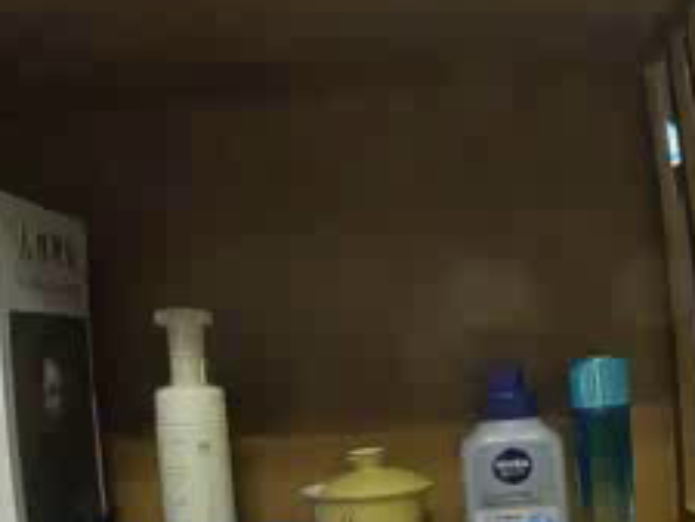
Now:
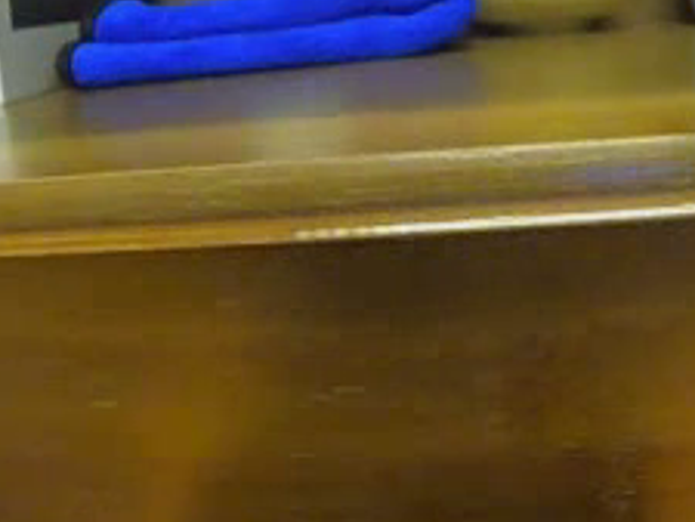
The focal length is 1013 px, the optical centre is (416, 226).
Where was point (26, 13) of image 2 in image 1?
out of view
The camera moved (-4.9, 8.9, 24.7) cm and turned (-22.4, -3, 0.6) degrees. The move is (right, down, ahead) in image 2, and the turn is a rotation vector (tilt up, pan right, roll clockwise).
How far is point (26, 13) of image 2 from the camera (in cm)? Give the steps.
Same point in image 1: out of view, so can't triangulate
Estimated depth ≈ 32.2 cm
